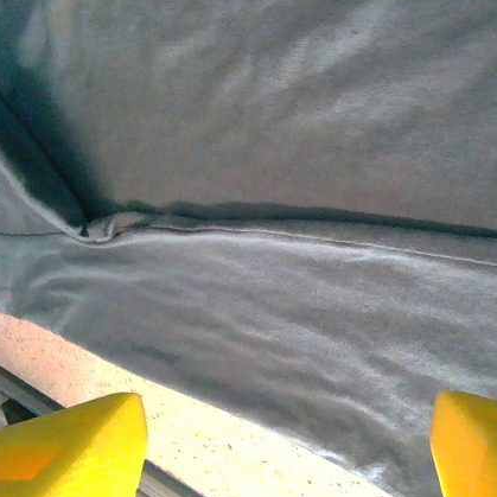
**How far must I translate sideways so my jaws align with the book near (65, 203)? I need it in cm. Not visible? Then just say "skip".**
skip

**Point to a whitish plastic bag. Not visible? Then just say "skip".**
skip

